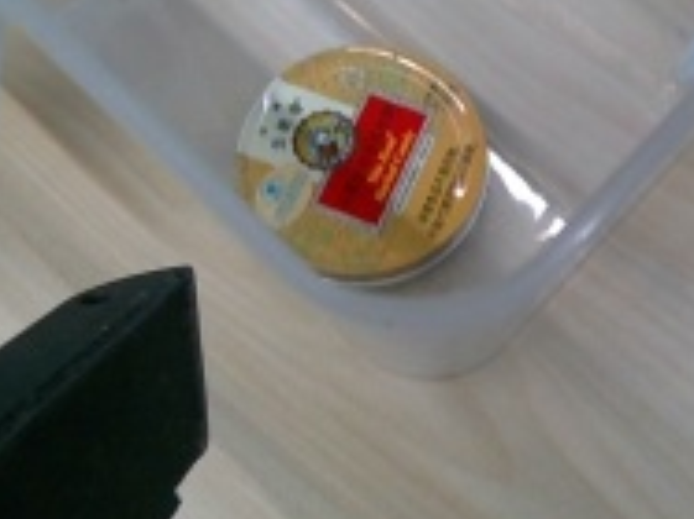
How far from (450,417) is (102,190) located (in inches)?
4.96

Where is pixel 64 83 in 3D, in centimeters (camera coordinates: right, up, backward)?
(-8.7, 5.6, -27.6)

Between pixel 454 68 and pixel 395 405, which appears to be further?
pixel 454 68

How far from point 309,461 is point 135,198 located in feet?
0.316

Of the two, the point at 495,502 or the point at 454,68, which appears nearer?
the point at 495,502

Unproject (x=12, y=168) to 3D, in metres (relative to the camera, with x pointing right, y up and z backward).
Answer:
(-0.099, 0.028, -0.269)

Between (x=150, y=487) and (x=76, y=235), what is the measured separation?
185mm

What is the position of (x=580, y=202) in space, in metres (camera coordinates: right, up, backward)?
(0.073, 0.018, -0.244)

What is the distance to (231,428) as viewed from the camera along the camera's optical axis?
23.8 cm

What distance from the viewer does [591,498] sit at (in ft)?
0.721

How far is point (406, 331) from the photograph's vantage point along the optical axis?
0.240 m

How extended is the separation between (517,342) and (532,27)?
108 millimetres

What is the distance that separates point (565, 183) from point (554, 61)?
0.144 ft

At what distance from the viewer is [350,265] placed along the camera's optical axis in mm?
234

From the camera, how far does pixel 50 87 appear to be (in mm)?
276

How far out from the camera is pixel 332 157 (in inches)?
9.40

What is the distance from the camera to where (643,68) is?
0.255m

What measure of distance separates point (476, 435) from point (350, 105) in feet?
0.338

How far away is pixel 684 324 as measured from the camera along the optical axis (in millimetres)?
230

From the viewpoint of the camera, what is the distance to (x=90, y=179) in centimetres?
26.5

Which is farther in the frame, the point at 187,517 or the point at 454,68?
the point at 454,68
